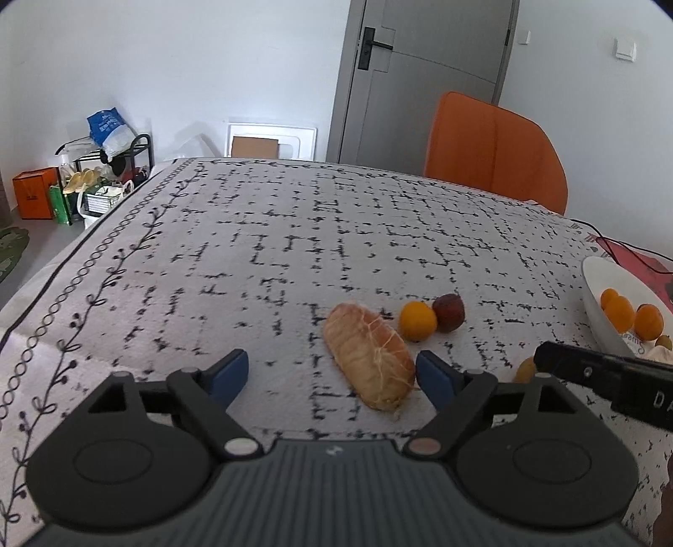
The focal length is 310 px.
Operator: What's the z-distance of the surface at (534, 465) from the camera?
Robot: I'd say 0.046 m.
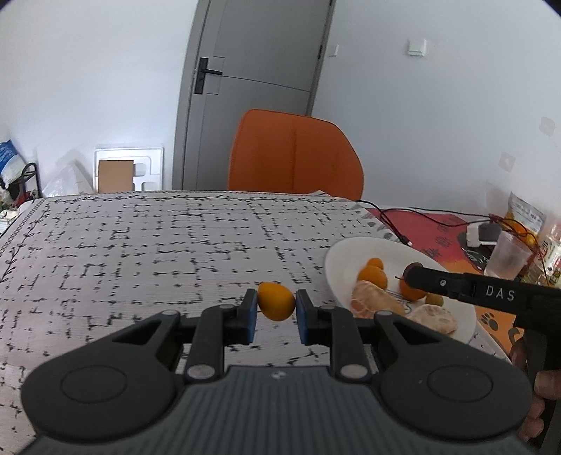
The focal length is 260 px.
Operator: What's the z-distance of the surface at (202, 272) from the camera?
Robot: I'd say 0.272 m.
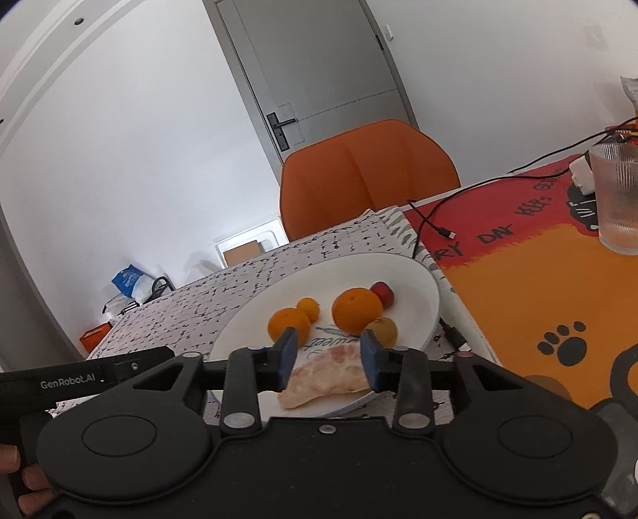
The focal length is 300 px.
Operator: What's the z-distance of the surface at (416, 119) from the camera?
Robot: I'd say 1.519 m.
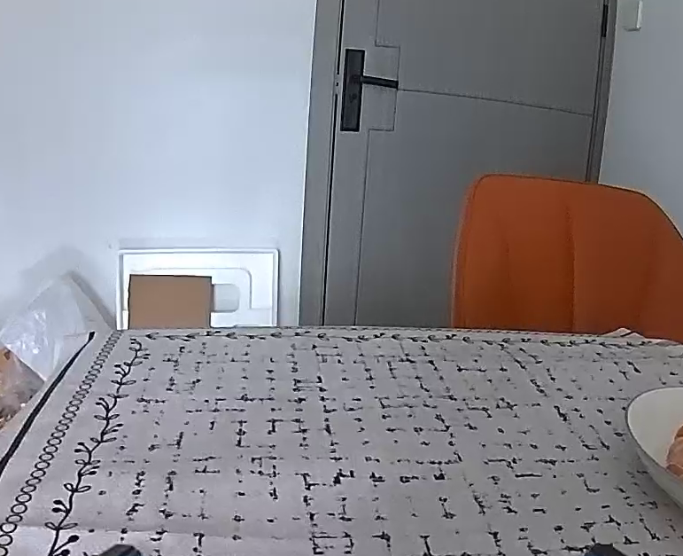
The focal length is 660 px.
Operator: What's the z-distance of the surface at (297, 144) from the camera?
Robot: I'd say 1.811 m.
